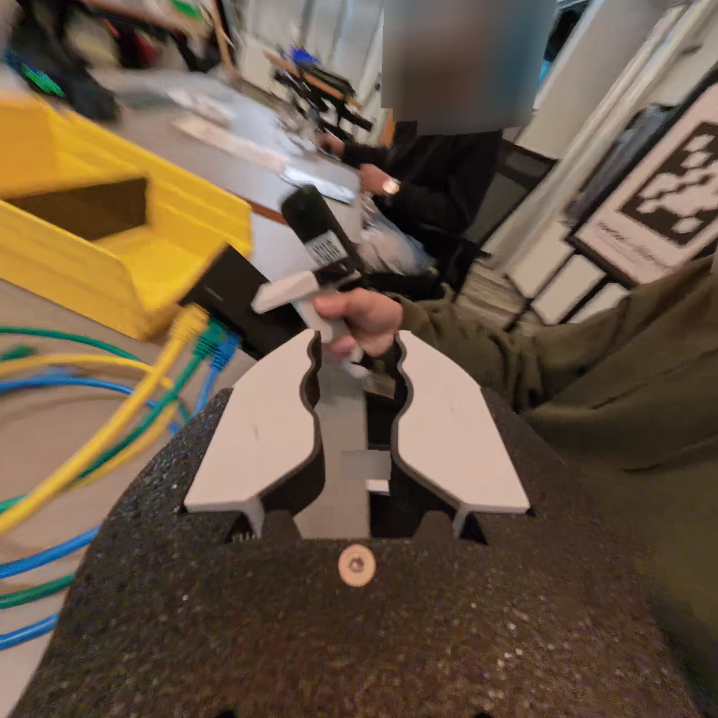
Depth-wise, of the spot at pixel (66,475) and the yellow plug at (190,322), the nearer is the spot at pixel (66,475).
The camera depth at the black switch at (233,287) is 20.8 cm.
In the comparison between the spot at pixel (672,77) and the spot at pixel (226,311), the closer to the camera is the spot at pixel (226,311).
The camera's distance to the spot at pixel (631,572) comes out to 21.5 cm.
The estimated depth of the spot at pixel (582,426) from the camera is 29.3 cm.
